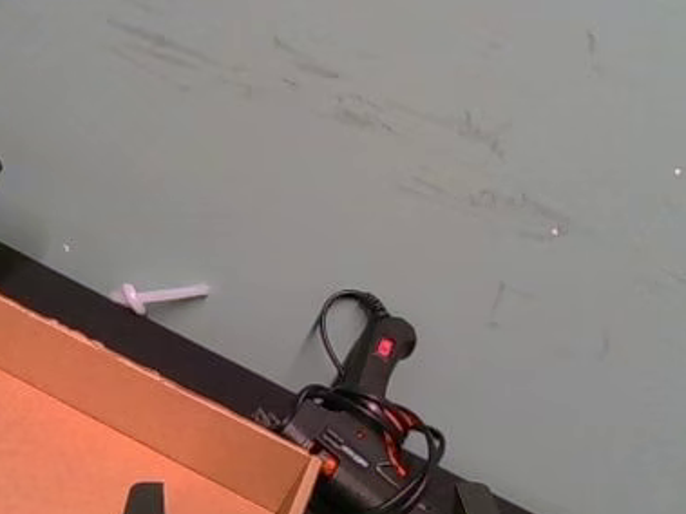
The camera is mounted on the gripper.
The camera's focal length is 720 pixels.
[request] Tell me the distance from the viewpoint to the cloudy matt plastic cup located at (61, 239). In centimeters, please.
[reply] can't see any cloudy matt plastic cup
